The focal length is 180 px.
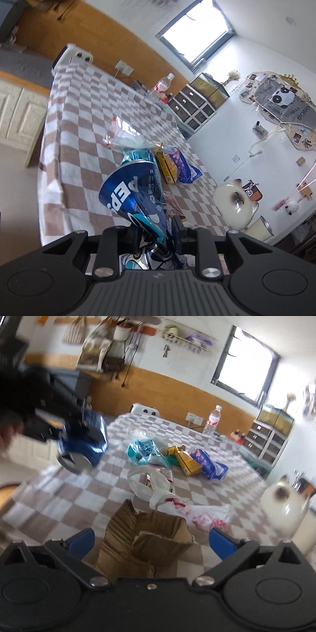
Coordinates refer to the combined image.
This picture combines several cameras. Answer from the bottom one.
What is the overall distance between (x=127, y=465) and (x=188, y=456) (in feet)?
0.550

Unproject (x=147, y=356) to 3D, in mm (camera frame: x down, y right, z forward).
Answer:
(-1122, -91, 1469)

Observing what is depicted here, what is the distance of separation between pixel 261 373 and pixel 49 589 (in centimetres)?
228.0

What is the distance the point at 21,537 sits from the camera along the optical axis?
144 millimetres

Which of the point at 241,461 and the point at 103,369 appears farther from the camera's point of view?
the point at 103,369

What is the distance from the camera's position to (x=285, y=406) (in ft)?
3.914

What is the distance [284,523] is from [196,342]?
5.514 feet

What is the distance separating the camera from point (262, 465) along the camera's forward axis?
1340 millimetres

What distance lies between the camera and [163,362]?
4.909ft

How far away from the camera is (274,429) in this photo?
47.18 inches

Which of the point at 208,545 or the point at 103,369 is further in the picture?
the point at 103,369

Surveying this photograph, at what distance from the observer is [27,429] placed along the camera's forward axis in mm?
191

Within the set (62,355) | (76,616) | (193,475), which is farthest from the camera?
(62,355)

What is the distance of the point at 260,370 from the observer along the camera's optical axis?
1.556 m

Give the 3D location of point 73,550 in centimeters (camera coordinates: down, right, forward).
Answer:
(4.4, -5.0, 9.2)

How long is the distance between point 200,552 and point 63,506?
197 mm

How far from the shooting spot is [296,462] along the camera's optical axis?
3.572 feet
